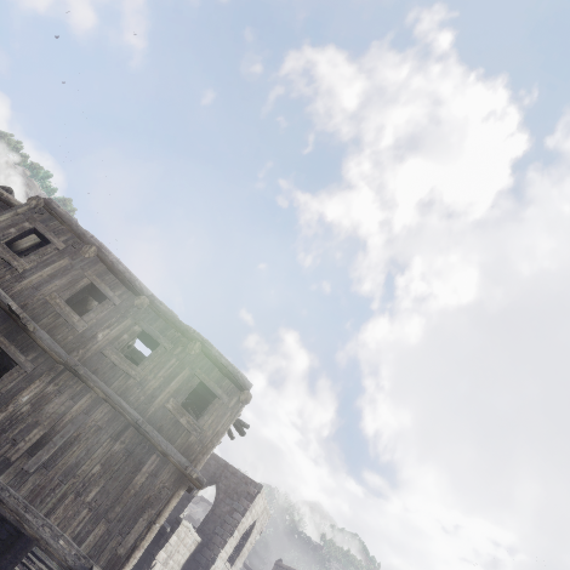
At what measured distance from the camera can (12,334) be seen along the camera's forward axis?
10693mm

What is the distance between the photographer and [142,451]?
10.7 meters

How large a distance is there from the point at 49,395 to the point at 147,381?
2356mm

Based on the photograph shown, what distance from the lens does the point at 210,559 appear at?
81.6ft

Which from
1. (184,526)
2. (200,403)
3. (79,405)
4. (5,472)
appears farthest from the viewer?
(184,526)

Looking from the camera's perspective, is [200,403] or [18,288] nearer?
[18,288]

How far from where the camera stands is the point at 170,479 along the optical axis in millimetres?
10861

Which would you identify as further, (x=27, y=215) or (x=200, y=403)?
(x=200, y=403)

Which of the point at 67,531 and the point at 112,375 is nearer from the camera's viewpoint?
the point at 67,531

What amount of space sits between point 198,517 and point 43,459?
5376 centimetres

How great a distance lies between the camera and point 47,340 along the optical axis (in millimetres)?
10860

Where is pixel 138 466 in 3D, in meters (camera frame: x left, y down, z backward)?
(3.81, 4.71, -10.69)

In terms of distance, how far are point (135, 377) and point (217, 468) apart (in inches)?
791

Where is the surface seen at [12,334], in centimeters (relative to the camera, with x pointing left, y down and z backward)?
(711, 125, -1069)

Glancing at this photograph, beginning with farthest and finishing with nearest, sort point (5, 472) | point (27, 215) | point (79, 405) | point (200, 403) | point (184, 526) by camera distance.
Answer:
point (184, 526), point (200, 403), point (27, 215), point (79, 405), point (5, 472)

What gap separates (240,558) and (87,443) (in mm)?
24065

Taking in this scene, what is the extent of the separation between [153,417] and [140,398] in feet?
2.16

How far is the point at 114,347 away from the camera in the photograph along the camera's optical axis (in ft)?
38.0

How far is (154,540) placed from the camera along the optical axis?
25.9m

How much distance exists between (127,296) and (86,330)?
4.99 ft

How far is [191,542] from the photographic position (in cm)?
2398

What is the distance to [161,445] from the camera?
10996mm

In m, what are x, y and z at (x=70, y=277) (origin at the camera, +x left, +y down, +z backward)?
(6.33, -0.27, -11.92)
